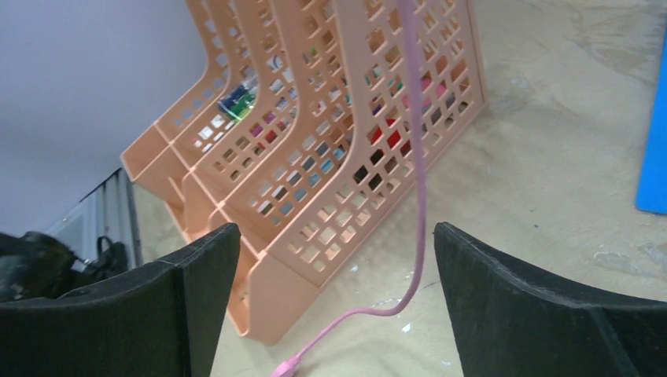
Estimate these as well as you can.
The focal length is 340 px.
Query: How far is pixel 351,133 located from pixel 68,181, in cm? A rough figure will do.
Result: 54
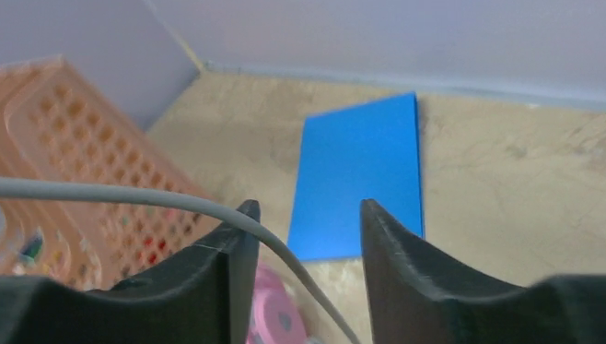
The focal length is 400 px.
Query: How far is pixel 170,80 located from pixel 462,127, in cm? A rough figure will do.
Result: 71
